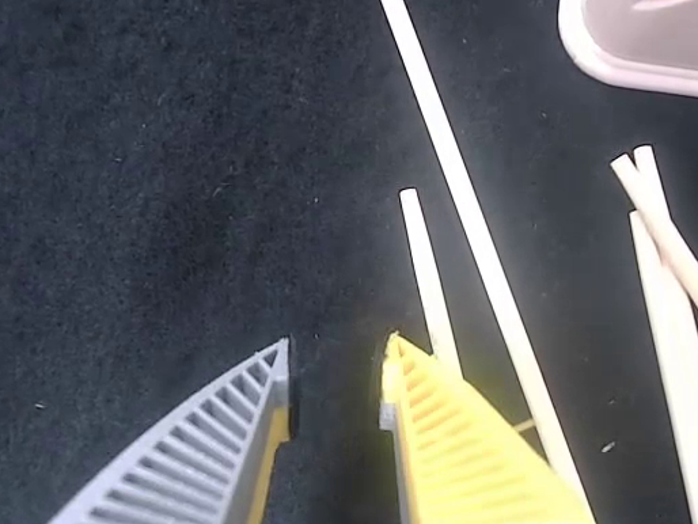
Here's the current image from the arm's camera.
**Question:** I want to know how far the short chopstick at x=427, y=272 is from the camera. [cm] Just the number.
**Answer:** 15.9

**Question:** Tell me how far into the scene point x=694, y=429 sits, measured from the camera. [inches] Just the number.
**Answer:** 5.9

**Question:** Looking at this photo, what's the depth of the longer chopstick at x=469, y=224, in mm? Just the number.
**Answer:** 161

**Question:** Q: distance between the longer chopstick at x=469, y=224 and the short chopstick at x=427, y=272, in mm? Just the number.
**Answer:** 17

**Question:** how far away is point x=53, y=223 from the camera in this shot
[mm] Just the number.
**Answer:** 163

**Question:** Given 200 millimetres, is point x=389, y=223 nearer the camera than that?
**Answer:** yes

